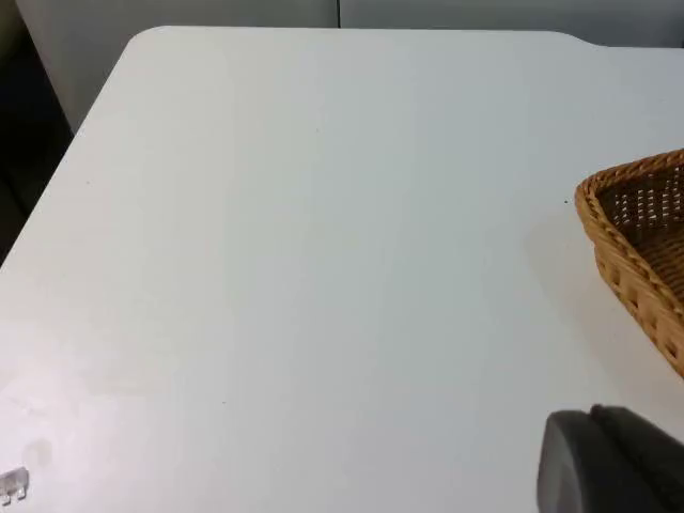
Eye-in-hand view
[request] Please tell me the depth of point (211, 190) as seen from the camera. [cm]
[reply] approximately 57.0cm
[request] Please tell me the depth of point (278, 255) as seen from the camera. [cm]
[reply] approximately 51.7cm
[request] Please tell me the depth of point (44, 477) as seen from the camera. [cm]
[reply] approximately 39.5cm
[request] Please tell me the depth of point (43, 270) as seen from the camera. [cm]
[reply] approximately 50.9cm
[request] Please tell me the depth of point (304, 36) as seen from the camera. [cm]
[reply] approximately 74.2cm
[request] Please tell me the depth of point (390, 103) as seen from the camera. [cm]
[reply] approximately 65.1cm
